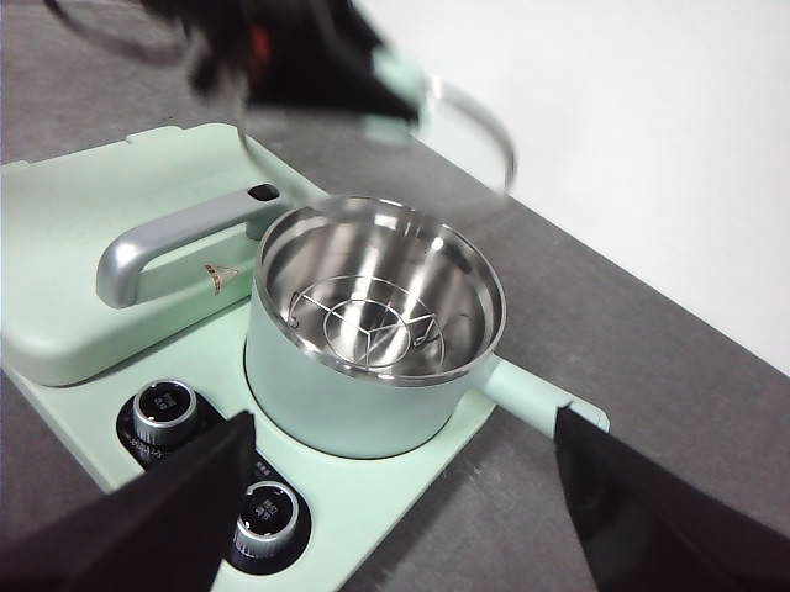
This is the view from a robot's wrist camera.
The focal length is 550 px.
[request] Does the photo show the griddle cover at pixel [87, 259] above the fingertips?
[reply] yes
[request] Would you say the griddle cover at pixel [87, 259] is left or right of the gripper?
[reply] left
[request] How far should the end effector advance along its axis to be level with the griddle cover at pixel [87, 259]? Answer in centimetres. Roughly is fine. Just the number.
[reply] 23
